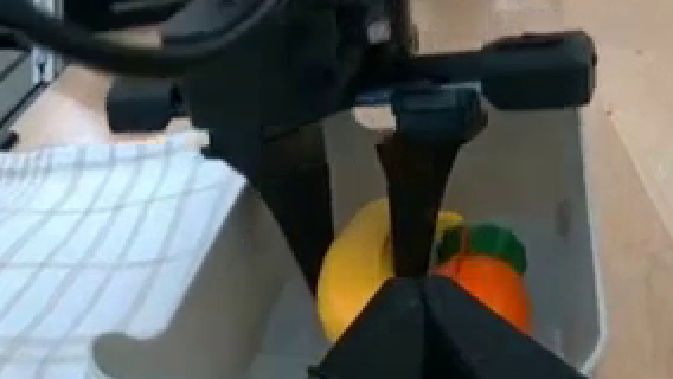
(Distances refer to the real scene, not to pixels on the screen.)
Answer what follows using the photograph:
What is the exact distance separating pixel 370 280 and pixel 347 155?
7.6 centimetres

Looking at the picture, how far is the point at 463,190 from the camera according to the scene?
34.7cm

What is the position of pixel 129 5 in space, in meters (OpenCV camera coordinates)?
(-0.199, -0.176, 0.739)

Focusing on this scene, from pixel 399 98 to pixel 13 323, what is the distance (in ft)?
0.625

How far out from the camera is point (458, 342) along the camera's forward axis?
0.082 metres

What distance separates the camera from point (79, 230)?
0.400m

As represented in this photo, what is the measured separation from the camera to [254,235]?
323mm

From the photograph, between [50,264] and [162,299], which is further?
[50,264]

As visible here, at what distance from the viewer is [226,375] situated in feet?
0.942

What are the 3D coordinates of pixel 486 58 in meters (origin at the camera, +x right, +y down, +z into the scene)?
(0.049, -0.043, 0.249)

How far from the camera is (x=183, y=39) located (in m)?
0.216

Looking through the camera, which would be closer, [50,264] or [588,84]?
[588,84]

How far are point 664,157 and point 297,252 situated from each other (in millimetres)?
193

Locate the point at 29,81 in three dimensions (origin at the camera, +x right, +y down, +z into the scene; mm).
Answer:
(-256, -90, 644)

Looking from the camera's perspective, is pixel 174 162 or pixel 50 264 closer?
pixel 50 264

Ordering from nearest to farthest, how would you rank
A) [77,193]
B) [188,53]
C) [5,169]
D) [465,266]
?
[188,53]
[465,266]
[77,193]
[5,169]

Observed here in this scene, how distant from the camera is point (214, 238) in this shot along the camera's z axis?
11.46 inches

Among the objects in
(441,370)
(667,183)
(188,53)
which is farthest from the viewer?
(667,183)

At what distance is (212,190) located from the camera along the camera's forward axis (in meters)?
0.407

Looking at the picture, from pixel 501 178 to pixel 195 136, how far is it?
0.640 ft

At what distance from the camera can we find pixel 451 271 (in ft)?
0.914

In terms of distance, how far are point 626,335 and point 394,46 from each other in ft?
0.445

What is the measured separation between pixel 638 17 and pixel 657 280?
280mm
